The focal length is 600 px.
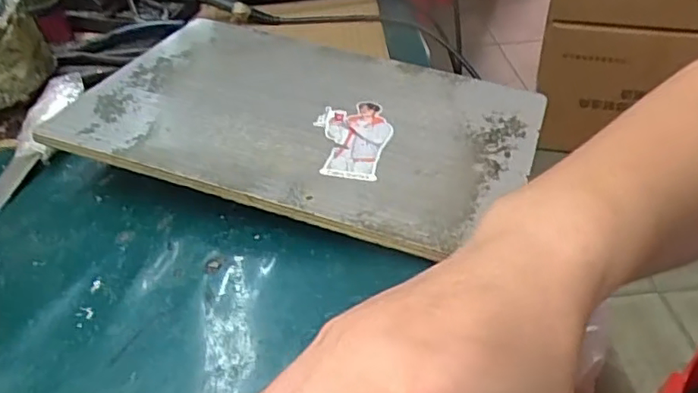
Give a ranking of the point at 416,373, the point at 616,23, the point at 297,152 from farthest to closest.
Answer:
the point at 616,23 → the point at 297,152 → the point at 416,373

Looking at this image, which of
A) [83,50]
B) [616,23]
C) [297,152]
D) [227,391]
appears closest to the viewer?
[227,391]

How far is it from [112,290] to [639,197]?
0.878 ft

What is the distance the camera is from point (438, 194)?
1.167ft

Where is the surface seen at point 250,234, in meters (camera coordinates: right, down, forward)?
(-0.058, 0.022, 0.359)

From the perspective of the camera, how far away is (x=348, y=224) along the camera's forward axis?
1.093 ft

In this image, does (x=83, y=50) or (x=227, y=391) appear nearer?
(x=227, y=391)

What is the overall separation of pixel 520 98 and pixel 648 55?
3.905ft

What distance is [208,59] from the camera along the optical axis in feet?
1.54

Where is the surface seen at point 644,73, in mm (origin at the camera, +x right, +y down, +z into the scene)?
(728, -302, 1476)

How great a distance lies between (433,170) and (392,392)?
0.23m

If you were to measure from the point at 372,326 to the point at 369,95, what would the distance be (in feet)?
0.92

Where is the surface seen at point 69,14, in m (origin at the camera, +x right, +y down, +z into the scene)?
(-0.263, -0.171, 0.572)

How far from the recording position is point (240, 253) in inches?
13.60

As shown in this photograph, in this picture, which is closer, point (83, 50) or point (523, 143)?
point (523, 143)

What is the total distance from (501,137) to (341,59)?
0.15 meters

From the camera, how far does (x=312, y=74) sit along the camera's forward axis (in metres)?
0.47

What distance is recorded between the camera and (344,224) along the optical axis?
0.33 metres

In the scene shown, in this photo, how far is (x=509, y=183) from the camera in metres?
0.37

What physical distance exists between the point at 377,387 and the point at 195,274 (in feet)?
0.64

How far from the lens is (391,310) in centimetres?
19.2

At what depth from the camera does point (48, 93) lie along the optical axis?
44.6cm

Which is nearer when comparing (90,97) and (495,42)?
(90,97)
